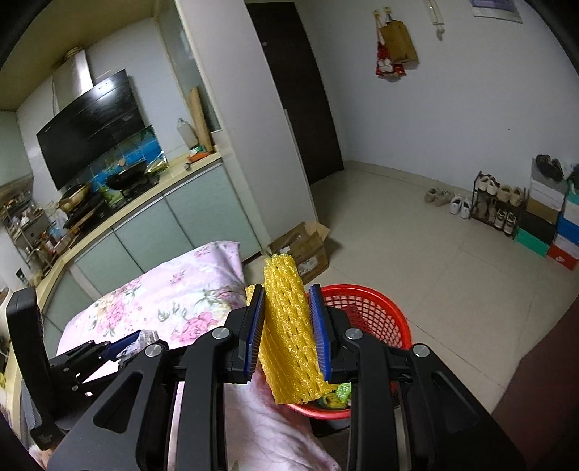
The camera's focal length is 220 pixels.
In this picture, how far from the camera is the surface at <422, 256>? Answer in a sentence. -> It's roughly 112.4 cm from the lens.
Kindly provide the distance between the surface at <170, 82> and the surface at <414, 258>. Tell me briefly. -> About 207.4 cm apart.
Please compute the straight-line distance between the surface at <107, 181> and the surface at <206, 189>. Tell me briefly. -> 67.3 cm or so.
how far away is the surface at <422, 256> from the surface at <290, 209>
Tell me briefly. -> About 82.1 cm apart.
